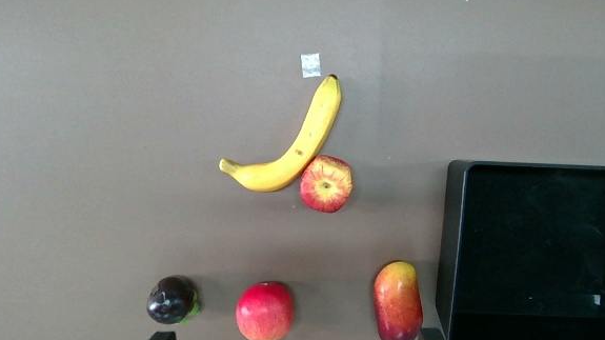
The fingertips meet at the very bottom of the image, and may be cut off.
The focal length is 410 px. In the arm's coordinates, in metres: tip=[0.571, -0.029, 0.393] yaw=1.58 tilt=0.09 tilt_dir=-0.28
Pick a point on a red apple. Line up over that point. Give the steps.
Red apple: pixel (325, 183)
Going straight down, the gripper lands at: (325, 186)
Gap right in the image ≈ 0.001 m
Gap up in the image ≈ 0.003 m
Image right, in the arm's axes = (cos(yaw), sin(yaw)) = (cos(1.58), sin(1.58)) = (-0.009, 1.000)
Image up, in the arm's axes = (-sin(yaw), cos(yaw)) = (-1.000, -0.009)
Move = gap right * image right + gap up * image up = 0.001 * (-0.009, 1.000) + 0.003 * (-1.000, -0.009) = (-0.003, 0.001) m
Goal = tip + move = (0.571, -0.029) + (-0.003, 0.001) = (0.568, -0.028) m
Length of the move = sqrt((-0.003)^2 + 0.001^2) = 0.003 m
Lined up before the move (within 0.02 m)? 0.003 < 0.02, so yes
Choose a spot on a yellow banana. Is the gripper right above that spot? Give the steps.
Yellow banana: pixel (293, 148)
Going straight down, the gripper lands at: (325, 186)
Gap right in the image ≈ -0.041 m
Gap up in the image ≈ 0.043 m
Image right, in the arm's axes = (cos(yaw), sin(yaw)) = (cos(1.58), sin(1.58)) = (-0.009, 1.000)
Image up, in the arm's axes = (-sin(yaw), cos(yaw)) = (-1.000, -0.009)
Move = gap right * image right + gap up * image up = -0.041 * (-0.009, 1.000) + 0.043 * (-1.000, -0.009) = (-0.043, -0.041) m
Goal = tip + move = (0.571, -0.029) + (-0.043, -0.041) = (0.528, -0.070) m
Length of the move = sqrt((-0.043)^2 + (-0.041)^2) = 0.059 m
Lined up (within 0.02 m)? 0.059 >= 0.02, so no
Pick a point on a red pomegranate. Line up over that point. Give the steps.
Red pomegranate: pixel (265, 312)
Going straight down, the gripper lands at: (325, 186)
Gap right in the image ≈ -0.081 m
Gap up in the image ≈ -0.163 m
Image right, in the arm's axes = (cos(yaw), sin(yaw)) = (cos(1.58), sin(1.58)) = (-0.009, 1.000)
Image up, in the arm's axes = (-sin(yaw), cos(yaw)) = (-1.000, -0.009)
Move = gap right * image right + gap up * image up = -0.081 * (-0.009, 1.000) + (-0.163) * (-1.000, -0.009) = (0.164, -0.080) m
Goal = tip + move = (0.571, -0.029) + (0.164, -0.080) = (0.735, -0.109) m
Length of the move = sqrt(0.164^2 + (-0.080)^2) = 0.182 m
Lined up before the move (within 0.02 m)? 0.182 >= 0.02, so no
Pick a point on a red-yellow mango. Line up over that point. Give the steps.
Red-yellow mango: pixel (397, 302)
Going straight down, the gripper lands at: (325, 186)
Gap right in the image ≈ 0.091 m
Gap up in the image ≈ -0.156 m
Image right, in the arm's axes = (cos(yaw), sin(yaw)) = (cos(1.58), sin(1.58)) = (-0.009, 1.000)
Image up, in the arm's axes = (-sin(yaw), cos(yaw)) = (-1.000, -0.009)
Move = gap right * image right + gap up * image up = 0.091 * (-0.009, 1.000) + (-0.156) * (-1.000, -0.009) = (0.155, 0.092) m
Goal = tip + move = (0.571, -0.029) + (0.155, 0.092) = (0.726, 0.063) m
Length of the move = sqrt(0.155^2 + 0.092^2) = 0.180 m
Lined up before the move (within 0.02 m)? 0.180 >= 0.02, so no
